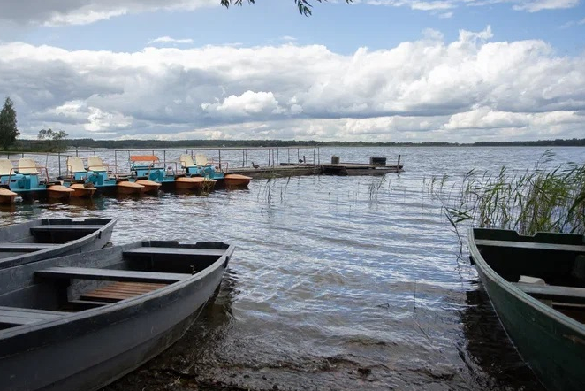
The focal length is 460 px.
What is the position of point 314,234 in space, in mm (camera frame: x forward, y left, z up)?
(12724, -582, -1099)

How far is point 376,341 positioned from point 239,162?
63475 millimetres

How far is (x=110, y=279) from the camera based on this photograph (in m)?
5.04

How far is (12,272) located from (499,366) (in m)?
5.28

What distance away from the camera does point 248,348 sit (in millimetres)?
5252

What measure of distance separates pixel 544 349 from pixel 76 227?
23.2ft

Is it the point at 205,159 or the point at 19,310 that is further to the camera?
the point at 205,159

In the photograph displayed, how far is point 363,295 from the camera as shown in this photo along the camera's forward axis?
739 centimetres

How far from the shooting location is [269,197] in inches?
837

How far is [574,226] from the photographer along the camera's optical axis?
30.6ft

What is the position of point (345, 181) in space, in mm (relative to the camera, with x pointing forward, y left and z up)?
(33622, -3751, 953)

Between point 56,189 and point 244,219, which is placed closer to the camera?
point 244,219

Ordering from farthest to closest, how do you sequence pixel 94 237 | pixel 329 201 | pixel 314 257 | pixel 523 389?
1. pixel 329 201
2. pixel 314 257
3. pixel 94 237
4. pixel 523 389

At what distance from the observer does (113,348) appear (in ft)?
12.5

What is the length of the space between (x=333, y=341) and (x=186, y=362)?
1.83m

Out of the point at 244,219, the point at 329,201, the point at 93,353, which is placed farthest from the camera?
the point at 329,201

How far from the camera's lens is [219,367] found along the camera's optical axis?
4.71m

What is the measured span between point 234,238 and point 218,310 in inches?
231

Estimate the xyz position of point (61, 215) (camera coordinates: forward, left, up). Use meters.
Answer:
(17.48, 9.06, -0.78)

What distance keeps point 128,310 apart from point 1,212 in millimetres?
17017

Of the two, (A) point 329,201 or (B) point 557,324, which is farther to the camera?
(A) point 329,201

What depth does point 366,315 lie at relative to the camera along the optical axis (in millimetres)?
6522

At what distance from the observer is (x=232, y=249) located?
6.66 metres
